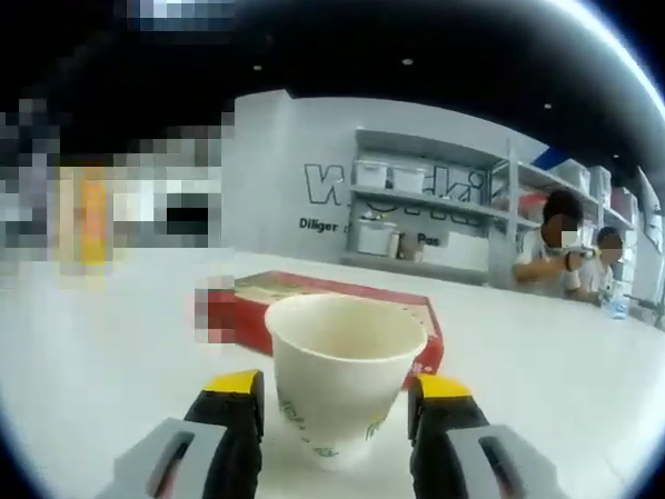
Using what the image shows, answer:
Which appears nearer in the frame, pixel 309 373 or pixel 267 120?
pixel 309 373

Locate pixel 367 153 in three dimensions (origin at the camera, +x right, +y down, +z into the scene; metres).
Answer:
(0.392, -1.095, 2.499)

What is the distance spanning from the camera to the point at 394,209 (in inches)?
102.62

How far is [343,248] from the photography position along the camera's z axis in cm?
265.0

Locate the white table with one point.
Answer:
(557, 353)

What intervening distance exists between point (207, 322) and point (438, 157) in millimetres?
2666

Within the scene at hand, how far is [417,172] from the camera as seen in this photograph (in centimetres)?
200.8

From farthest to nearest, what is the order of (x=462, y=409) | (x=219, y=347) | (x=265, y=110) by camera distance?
(x=265, y=110) → (x=219, y=347) → (x=462, y=409)

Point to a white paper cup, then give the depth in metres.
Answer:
[344, 378], 0.066 metres

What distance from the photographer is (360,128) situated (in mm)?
1923

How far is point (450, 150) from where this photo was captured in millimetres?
1989

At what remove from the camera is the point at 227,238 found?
2.73 m

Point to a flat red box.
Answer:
[423,310]

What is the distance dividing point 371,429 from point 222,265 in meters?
0.59

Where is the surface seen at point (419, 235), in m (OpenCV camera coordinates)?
(1.007, -0.175, 2.585)

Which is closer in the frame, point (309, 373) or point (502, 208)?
point (309, 373)

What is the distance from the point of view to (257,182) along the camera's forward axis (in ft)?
8.59

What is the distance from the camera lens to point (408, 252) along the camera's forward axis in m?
2.06

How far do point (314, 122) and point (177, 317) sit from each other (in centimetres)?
285.8

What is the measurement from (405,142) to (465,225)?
4.019 feet
